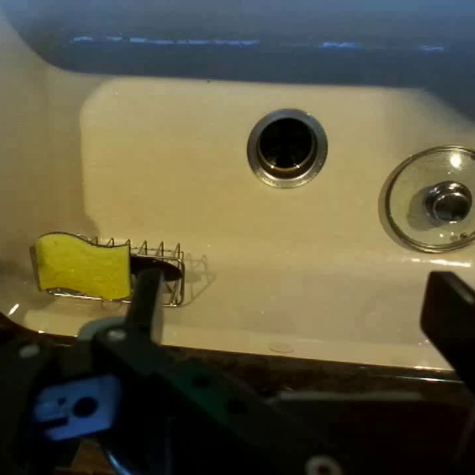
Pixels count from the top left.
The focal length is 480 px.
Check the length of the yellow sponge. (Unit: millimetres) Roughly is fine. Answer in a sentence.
It measures roughly 119 mm.
